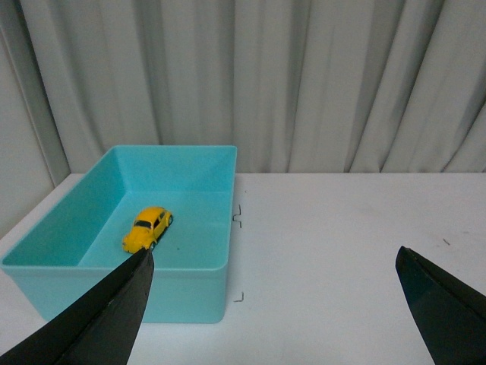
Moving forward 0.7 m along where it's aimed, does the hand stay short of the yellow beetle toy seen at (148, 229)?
No
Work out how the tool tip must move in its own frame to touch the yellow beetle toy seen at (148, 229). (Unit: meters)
0.149 m to the left, 0.210 m down, 0.282 m forward
